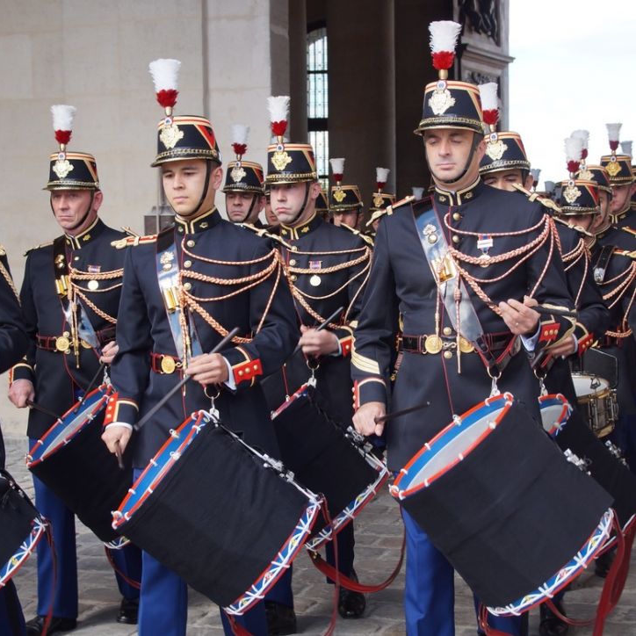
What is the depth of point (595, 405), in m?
6.92
